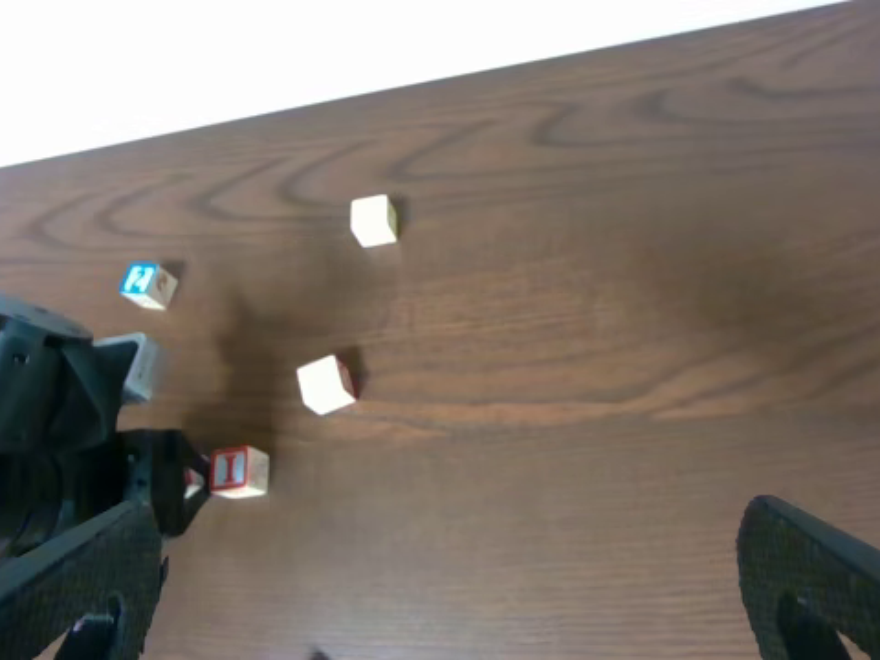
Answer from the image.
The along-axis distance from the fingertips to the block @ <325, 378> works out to 30.7 cm.
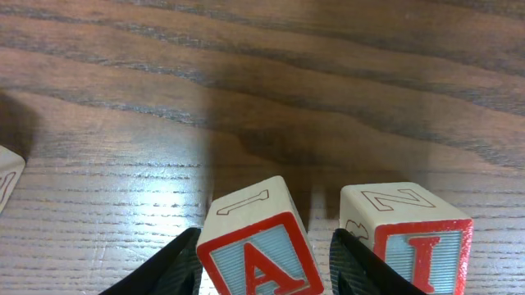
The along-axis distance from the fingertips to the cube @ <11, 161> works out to 0.9 cm.
